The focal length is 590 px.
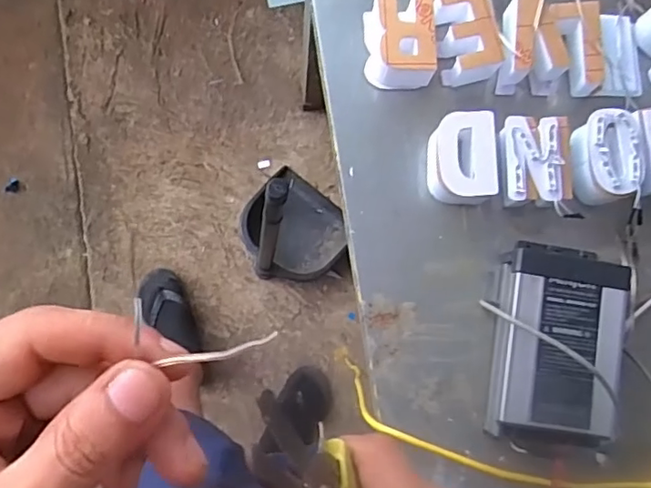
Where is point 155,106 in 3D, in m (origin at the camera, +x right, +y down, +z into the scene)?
(-0.404, -0.328, 1.418)

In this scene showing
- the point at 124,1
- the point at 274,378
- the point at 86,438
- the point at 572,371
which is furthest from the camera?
the point at 124,1

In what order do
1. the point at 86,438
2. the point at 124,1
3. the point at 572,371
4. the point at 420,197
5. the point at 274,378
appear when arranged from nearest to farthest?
1. the point at 86,438
2. the point at 572,371
3. the point at 420,197
4. the point at 274,378
5. the point at 124,1

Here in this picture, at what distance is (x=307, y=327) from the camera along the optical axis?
1.34 metres

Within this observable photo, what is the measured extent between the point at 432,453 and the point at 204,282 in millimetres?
888

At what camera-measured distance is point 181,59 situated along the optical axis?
1444 mm

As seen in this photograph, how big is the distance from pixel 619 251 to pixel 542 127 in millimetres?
157

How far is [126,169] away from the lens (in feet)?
4.57

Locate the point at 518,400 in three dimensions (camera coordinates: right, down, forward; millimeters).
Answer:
(178, 144, 534)

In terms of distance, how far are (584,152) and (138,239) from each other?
3.424 ft

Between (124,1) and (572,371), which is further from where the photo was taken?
(124,1)

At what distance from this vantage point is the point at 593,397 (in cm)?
54.1

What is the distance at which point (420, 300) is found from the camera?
588 mm

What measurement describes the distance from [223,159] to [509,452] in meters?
1.02

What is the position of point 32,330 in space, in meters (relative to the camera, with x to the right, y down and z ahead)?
(-0.084, 0.025, 0.170)

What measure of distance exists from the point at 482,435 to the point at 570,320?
0.14 meters

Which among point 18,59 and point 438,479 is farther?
point 18,59

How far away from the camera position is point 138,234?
1369 mm

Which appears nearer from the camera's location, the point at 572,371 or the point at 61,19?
the point at 572,371

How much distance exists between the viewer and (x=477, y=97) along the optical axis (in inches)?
25.25

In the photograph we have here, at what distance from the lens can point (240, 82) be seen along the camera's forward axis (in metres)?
1.44

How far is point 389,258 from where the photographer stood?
1.944ft

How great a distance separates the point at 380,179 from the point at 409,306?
13.2 centimetres
